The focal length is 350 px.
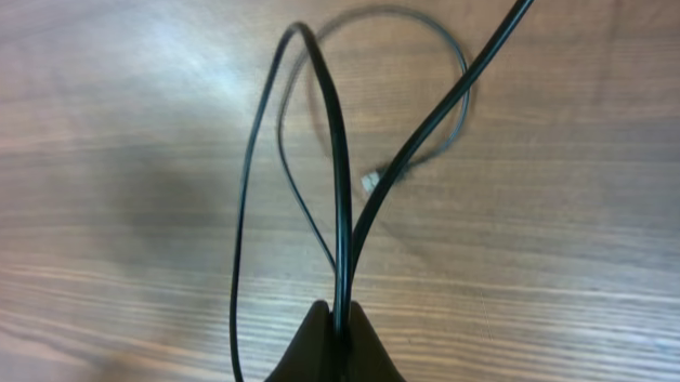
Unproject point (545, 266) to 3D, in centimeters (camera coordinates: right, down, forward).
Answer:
(14.7, 5.4, 25.1)

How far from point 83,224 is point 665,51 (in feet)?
1.64

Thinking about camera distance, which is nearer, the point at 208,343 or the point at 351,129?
the point at 351,129

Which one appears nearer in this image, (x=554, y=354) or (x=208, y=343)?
(x=554, y=354)

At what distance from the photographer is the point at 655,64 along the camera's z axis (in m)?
0.20

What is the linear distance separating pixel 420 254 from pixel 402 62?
5.66 inches

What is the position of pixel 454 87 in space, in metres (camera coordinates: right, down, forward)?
(0.074, -0.067, 0.227)

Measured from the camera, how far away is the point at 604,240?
23.6cm

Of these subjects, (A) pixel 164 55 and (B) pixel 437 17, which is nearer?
(B) pixel 437 17

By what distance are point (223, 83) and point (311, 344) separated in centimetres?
25.8

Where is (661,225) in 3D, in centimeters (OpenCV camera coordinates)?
(20.6, 2.2, 22.5)

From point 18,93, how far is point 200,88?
212mm

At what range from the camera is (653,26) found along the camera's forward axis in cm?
20.0

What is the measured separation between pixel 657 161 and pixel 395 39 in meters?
0.18

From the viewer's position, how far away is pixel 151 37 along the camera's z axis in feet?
0.94

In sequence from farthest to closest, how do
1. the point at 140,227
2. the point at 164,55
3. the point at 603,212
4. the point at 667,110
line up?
the point at 140,227 → the point at 164,55 → the point at 603,212 → the point at 667,110

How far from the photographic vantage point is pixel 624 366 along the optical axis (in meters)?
0.26

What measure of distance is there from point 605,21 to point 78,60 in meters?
0.41

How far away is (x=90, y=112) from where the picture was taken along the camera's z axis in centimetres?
32.5

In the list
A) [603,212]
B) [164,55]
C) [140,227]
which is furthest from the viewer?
[140,227]

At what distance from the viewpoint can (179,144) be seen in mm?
308

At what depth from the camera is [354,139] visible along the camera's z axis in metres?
0.26

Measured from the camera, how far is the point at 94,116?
32.5cm
